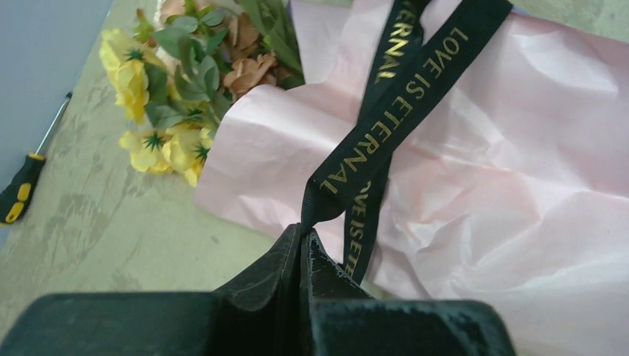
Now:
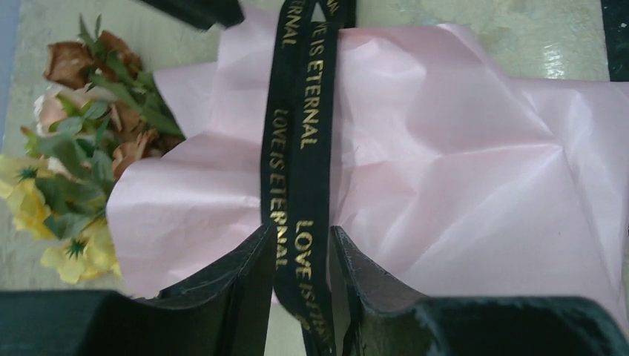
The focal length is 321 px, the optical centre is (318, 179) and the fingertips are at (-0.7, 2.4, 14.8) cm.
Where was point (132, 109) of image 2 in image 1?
[252, 28]
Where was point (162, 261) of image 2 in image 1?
[242, 184]
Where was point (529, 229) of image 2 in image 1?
out of view
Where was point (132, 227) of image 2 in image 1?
[237, 143]
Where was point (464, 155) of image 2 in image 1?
[618, 199]
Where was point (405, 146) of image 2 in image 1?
[546, 164]
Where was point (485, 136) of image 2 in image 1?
out of view
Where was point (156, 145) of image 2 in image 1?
[272, 72]
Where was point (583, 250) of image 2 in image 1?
out of view
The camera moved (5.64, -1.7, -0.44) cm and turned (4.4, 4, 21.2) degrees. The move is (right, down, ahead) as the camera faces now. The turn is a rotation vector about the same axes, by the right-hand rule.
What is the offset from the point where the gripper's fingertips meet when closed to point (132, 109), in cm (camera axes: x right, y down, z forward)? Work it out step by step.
Match in image 1: (252, 28)
Lens distortion: small
With the camera's turn undone = (252, 28) rotated by (-4.4, -4, -21.2) degrees = (185, 91)
Shift in x = 185 - 132 = 53 px
Pixels from centre = 185 - 318 = -133 px
Depth = (focal length * move right - pixels from centre * move ahead) / shift = (321 * 5.64 - (-133) * (-0.44)) / 53 = (1810.44 - 58.52) / 53 = 1751.92 / 53 = 33.1 cm
Right of the camera ~ -19.4 cm
Down from the camera ~ -7.2 cm
Offset = (right, down, depth) - fingertips = (-19.4, -7.2, 33.1) - (-0.7, 2.4, 14.8) = (-18.7, -9.6, 18.3) cm
Is that point where the fingertips would close? no
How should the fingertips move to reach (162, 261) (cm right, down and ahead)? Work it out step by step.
Match in image 1: (242, 184)
Lens distortion: small
With the camera's turn undone = (242, 184) rotated by (-4.4, -4, -21.2) degrees = (230, 241)
Shift in x = 230 - 162 = 68 px
Pixels from centre = 230 - 318 = -88 px
Depth = (focal length * move right - pixels from centre * move ahead) / shift = (321 * 5.64 - (-88) * (-0.44)) / 68 = (1810.44 - 38.72) / 68 = 1771.72 / 68 = 26.1 cm
Right of the camera = (x - centre x) * depth / focal length = (162 - 318) * 26.1 / 321 = -12.7 cm
Down from the camera = (y - centre y) * depth / focal length = (261 - 179) * 26.1 / 321 = 6.7 cm
Offset = (right, down, depth) - fingertips = (-12.7, 6.7, 26.1) - (-0.7, 2.4, 14.8) = (-12.0, 4.3, 11.3) cm
Is that point where the fingertips would close? no
